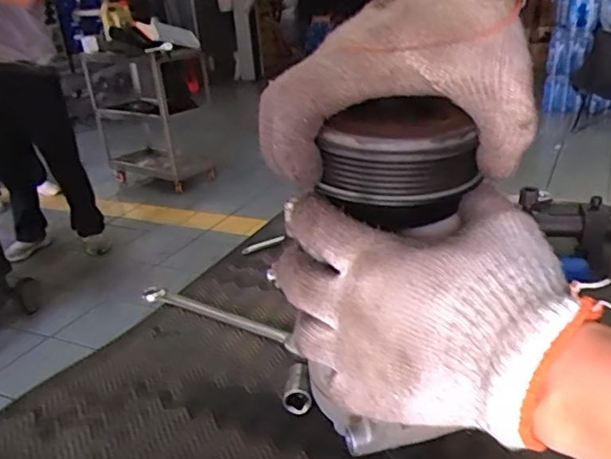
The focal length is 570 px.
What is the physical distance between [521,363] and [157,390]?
30.2 centimetres

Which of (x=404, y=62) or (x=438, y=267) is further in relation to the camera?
(x=404, y=62)

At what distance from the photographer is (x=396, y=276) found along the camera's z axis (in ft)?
0.885

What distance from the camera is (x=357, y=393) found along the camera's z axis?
29.2cm

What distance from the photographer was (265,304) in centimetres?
57.5

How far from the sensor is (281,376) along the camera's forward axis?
463 mm

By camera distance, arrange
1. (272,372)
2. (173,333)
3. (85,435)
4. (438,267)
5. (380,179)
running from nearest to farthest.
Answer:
(438,267), (380,179), (85,435), (272,372), (173,333)

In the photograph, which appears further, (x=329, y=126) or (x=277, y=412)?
(x=277, y=412)

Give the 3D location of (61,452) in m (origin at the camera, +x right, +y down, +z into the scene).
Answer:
(-0.164, 0.150, 0.377)

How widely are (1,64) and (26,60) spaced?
249mm

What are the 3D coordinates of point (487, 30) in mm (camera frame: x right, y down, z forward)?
(93, -101, 299)

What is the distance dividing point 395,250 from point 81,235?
103.93 inches

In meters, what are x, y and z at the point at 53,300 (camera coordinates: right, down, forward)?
(-0.978, 0.281, 2.234)

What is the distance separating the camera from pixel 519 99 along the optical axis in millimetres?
292

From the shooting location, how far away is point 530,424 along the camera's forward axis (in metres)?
0.237

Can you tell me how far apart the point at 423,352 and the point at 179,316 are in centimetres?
34.1

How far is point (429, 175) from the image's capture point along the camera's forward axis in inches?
13.45

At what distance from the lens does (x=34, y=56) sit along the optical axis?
2362 mm

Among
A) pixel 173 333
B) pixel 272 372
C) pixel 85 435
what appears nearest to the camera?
pixel 85 435

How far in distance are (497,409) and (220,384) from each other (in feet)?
0.870

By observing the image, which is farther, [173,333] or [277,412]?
[173,333]

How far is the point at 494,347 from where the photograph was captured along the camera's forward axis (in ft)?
0.787

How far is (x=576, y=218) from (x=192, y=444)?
43.5 centimetres
